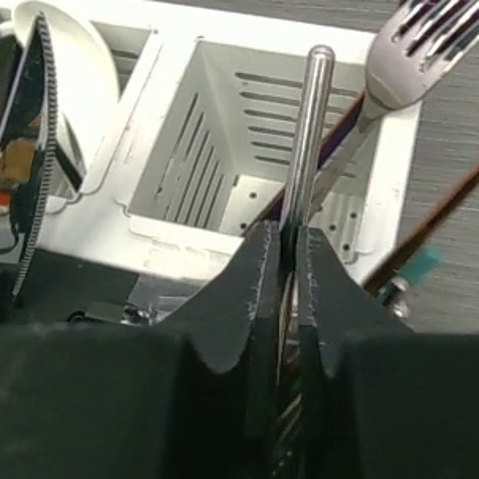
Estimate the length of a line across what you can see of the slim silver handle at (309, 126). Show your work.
Physical size ≈ 4.3 cm
Edge pixels: (291, 235), (323, 45)
Size in pixels = √((323 - 291)² + (235 - 45)²) = 193 px
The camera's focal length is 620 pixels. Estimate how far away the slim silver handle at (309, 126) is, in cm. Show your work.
Distance = focal length · physical size / size in pixels = 620 · 4.3 / 193 = 13.8 cm
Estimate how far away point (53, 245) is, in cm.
19.1
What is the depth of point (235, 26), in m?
0.233
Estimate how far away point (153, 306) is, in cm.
17.9
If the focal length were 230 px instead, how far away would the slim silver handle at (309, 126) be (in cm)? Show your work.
Distance = focal length · physical size / size in pixels = 230 · 4.3 / 193 = 5.1 cm
